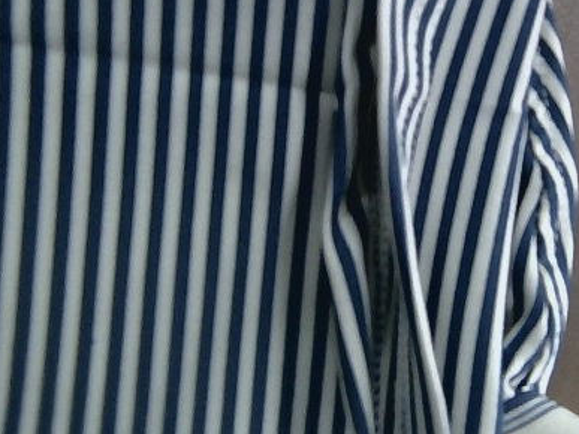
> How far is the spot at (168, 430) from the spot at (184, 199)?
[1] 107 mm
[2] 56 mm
2
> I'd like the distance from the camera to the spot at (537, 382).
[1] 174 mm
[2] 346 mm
1
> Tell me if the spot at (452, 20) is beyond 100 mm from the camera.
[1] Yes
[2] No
1
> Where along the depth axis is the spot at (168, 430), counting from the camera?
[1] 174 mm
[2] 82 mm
1
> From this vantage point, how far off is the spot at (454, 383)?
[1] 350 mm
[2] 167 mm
2
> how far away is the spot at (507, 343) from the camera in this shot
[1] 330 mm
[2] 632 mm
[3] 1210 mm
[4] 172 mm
4
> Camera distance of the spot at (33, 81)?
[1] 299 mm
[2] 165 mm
2
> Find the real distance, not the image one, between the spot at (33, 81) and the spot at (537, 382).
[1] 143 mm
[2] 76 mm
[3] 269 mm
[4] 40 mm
1
